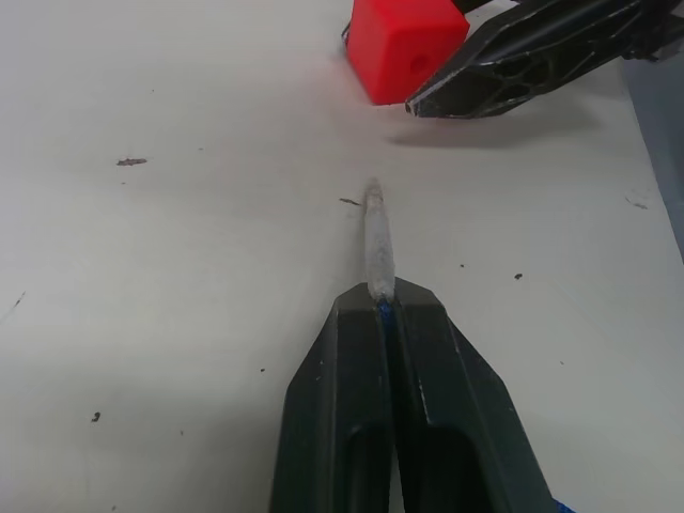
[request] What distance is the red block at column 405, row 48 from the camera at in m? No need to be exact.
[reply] 0.13
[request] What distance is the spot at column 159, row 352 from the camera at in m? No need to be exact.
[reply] 0.09
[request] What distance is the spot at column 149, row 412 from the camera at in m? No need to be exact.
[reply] 0.08
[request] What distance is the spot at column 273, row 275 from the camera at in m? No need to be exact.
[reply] 0.10
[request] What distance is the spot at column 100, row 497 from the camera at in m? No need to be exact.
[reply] 0.08
